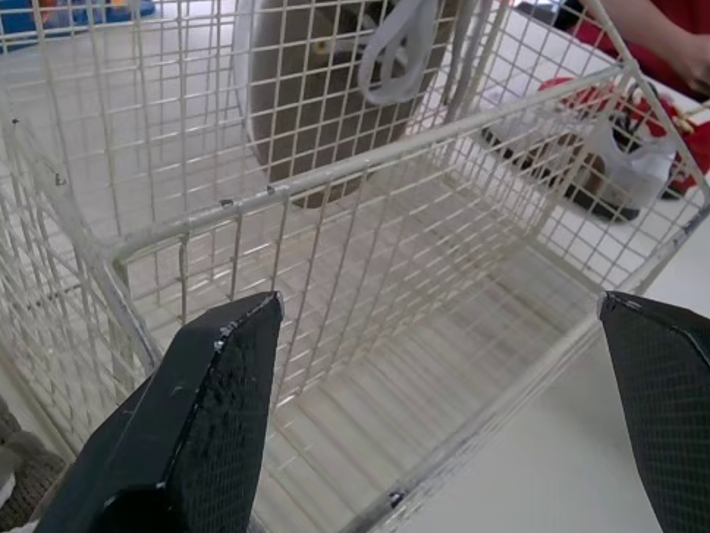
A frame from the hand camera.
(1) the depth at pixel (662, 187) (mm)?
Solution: 387 millimetres.
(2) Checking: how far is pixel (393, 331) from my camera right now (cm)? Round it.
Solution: 29 centimetres.
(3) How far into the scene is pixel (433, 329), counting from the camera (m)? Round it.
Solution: 0.30 metres.
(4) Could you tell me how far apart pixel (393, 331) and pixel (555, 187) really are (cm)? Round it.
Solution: 15 centimetres.
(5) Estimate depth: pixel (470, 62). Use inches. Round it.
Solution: 12 inches.
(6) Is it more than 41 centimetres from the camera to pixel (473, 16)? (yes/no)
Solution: No.
